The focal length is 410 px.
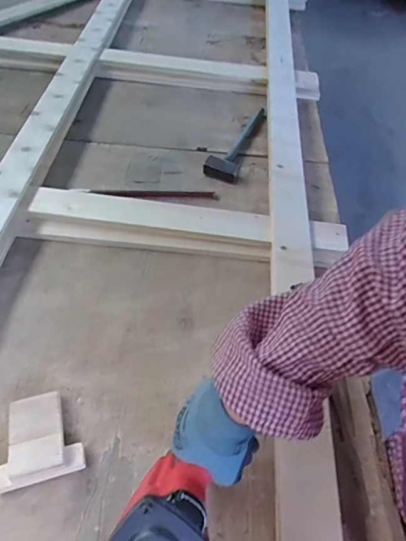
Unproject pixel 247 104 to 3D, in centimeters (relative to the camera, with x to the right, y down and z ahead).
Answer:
(12.1, -45.1, 111.6)

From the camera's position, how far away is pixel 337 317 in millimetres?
309

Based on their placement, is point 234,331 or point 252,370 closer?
point 252,370

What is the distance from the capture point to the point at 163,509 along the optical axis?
1.146 feet

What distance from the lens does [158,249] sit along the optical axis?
2.614 ft

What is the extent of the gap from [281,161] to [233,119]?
254 millimetres

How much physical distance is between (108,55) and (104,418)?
987 mm

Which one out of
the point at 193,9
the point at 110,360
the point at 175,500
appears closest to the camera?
the point at 175,500

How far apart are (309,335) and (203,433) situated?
0.439ft

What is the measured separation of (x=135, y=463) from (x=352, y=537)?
303mm

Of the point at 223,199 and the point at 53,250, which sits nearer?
the point at 53,250

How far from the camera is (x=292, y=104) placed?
1041mm

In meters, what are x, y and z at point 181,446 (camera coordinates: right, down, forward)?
(-0.021, 0.169, 0.394)

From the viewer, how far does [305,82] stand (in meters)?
1.139

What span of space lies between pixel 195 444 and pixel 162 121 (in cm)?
89.9

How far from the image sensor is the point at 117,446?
0.583m

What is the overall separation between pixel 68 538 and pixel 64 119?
82.3cm

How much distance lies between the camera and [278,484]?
0.524 metres

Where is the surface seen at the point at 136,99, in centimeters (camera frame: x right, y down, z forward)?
(-18.1, -46.5, 111.9)

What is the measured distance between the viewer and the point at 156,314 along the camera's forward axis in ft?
2.360

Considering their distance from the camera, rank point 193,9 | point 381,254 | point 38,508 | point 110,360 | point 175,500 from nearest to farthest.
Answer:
point 381,254 → point 175,500 → point 38,508 → point 110,360 → point 193,9

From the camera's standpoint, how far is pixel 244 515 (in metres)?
0.545
